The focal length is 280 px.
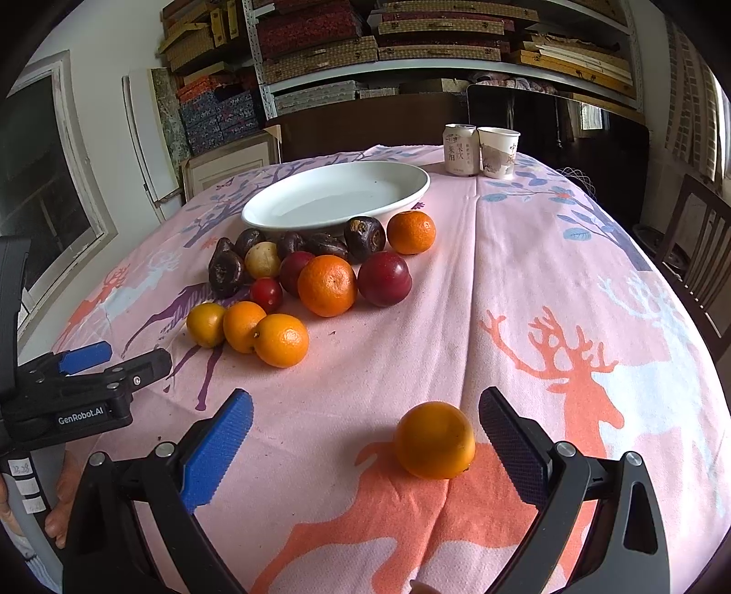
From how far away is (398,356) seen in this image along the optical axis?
0.580ft

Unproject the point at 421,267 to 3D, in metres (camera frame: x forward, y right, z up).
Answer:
(0.247, 0.049, 0.040)

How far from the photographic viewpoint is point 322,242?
0.24 metres

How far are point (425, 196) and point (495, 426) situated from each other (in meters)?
0.34

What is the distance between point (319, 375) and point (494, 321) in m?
0.13

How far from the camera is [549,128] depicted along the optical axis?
5.563ft

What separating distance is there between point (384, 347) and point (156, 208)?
162.0 centimetres

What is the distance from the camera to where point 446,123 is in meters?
0.97

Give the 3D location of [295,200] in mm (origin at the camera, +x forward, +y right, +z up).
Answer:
(404, -112, 172)

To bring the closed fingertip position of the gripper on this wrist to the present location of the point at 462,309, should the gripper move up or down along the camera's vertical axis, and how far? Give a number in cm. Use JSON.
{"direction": "up", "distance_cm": 3.8}

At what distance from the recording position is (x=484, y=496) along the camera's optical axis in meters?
0.10

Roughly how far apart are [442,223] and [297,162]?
50.3 centimetres

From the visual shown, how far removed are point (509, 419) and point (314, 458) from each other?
3.93 inches

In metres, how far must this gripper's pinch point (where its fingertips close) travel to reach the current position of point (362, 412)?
0.03

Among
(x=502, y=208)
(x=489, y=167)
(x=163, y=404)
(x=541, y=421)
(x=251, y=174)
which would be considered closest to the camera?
(x=541, y=421)

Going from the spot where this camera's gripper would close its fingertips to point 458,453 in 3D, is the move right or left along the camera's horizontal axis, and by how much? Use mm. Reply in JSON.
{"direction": "right", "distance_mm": 37}

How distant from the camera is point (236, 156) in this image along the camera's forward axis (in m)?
1.15

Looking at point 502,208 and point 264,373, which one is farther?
point 502,208

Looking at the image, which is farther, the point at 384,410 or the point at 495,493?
the point at 384,410

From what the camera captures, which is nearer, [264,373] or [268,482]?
[268,482]

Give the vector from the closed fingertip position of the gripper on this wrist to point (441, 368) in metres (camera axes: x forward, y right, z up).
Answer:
(0.037, 0.044, 0.002)

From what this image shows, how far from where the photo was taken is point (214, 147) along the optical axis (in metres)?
1.20

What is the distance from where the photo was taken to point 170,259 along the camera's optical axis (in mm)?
359

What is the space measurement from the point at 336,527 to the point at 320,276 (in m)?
0.16

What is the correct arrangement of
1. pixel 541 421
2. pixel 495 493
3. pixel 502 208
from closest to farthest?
pixel 495 493 < pixel 541 421 < pixel 502 208

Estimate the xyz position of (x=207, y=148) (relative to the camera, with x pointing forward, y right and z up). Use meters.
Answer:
(1.241, -0.931, 0.952)

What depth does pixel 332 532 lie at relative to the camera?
101mm
